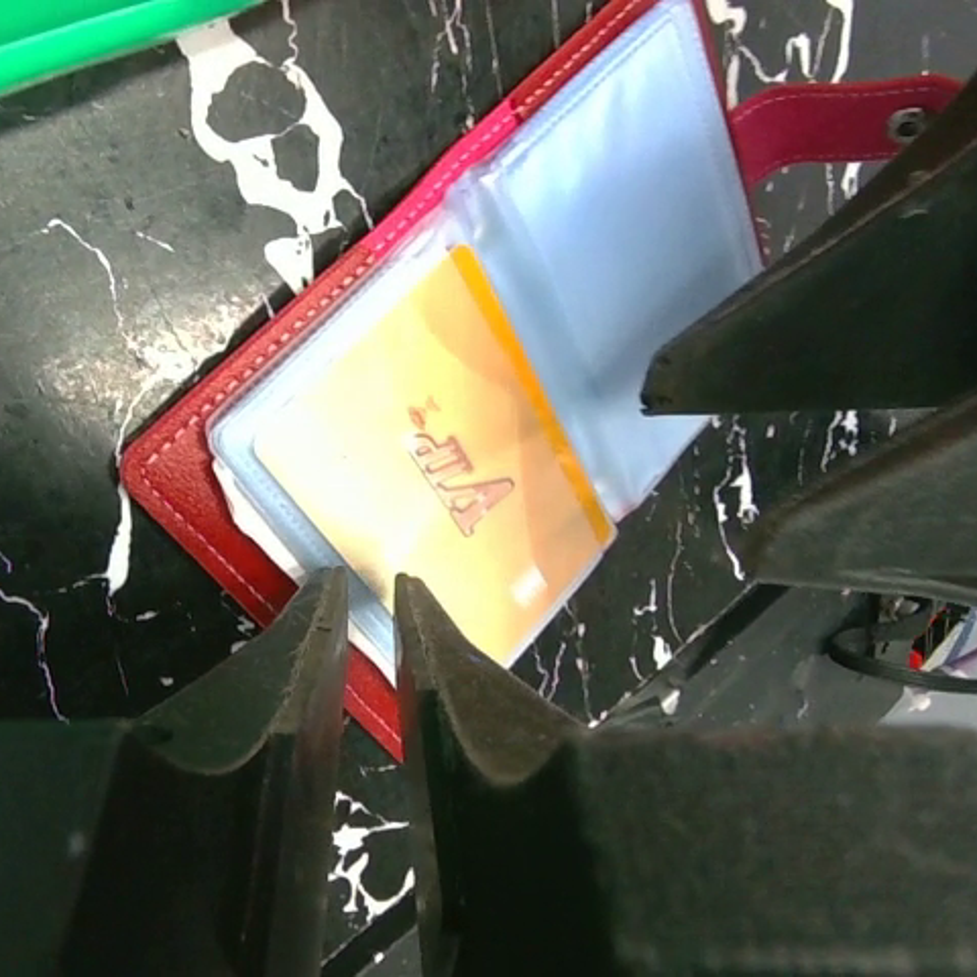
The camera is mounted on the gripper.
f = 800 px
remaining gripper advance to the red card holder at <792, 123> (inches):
4.0
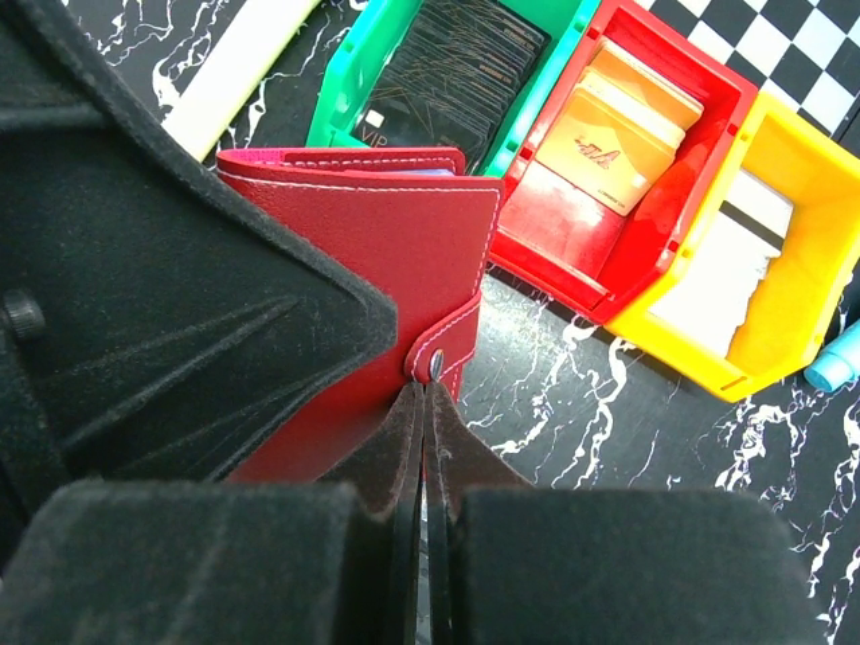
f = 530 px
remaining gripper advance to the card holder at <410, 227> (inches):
0.7
